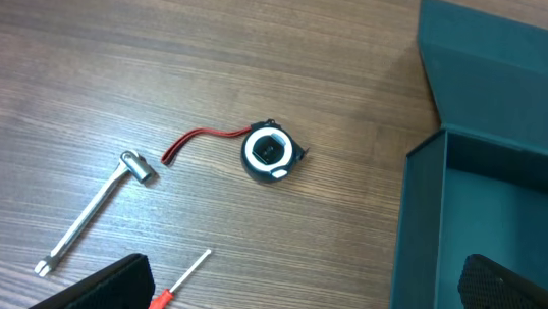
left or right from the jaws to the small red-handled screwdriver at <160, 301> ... Left.
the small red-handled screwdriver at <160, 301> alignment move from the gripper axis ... 129 mm left, 170 mm down.
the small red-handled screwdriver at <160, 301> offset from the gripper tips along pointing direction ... 129 mm.
